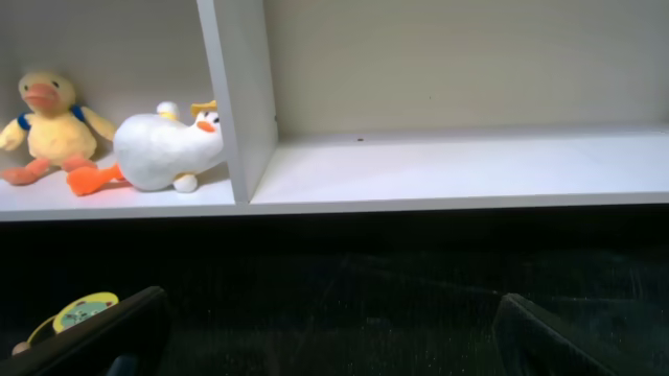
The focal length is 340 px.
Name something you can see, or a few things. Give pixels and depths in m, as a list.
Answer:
- rattle drum [72, 312]: 0.302 m

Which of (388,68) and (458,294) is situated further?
(388,68)

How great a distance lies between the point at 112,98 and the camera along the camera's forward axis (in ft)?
1.377

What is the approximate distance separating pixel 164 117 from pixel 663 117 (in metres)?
0.597

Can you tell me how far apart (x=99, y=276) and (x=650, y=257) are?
0.602m

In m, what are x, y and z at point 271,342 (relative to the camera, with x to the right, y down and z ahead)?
(-0.053, 0.131, 0.296)

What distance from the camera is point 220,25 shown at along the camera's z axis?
271mm

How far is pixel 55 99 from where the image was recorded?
38.2 centimetres

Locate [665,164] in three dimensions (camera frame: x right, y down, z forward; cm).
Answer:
(33.6, -2.7, 34.4)

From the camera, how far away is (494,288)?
1.095 feet

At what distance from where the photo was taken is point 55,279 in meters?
0.389

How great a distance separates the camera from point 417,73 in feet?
1.379

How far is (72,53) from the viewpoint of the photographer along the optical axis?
39.7 cm

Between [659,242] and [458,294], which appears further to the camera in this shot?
[659,242]

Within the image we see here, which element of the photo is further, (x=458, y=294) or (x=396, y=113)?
(x=396, y=113)

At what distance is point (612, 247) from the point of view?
37.5 centimetres

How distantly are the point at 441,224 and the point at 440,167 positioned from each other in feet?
0.336

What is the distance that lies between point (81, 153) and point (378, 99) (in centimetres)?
36.1
